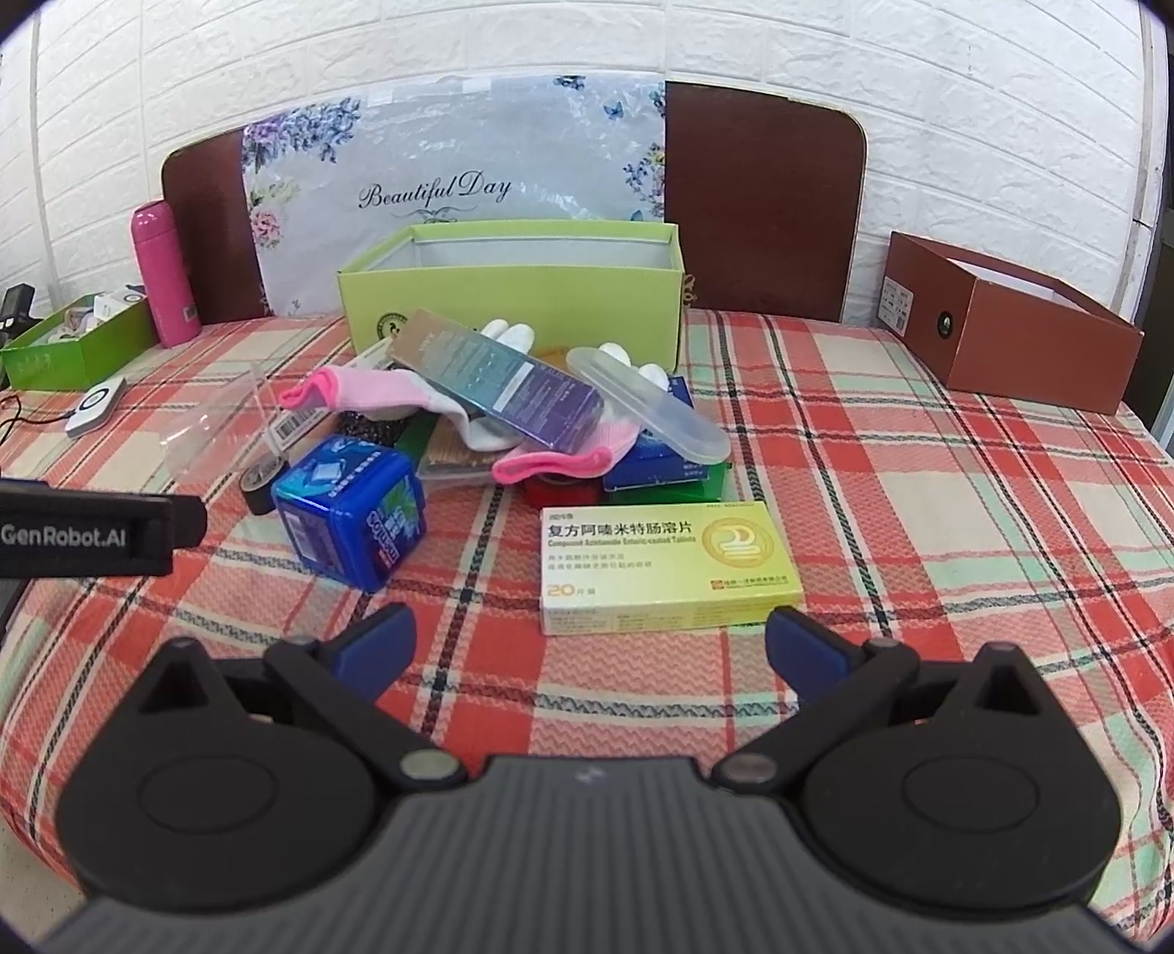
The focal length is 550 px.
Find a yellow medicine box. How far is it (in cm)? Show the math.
Position in the image: (667, 565)
Edge pixels: (540, 571), (796, 564)
Apparent size = √((796 − 540)² + (571 − 564)²) = 256 px
Real size ≈ 11.9 cm
Distance from the camera = focal length × real size ÷ apparent size = 550 × 11.9 ÷ 256 = 25.6 cm
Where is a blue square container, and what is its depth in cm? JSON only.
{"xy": [352, 511], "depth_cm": 22.3}
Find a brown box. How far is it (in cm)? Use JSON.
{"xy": [1012, 329], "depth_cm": 36.7}
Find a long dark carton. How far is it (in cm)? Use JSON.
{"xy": [499, 384], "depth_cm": 29.0}
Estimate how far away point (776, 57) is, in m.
0.405
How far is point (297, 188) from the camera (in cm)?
48.8
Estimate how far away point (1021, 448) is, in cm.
35.4
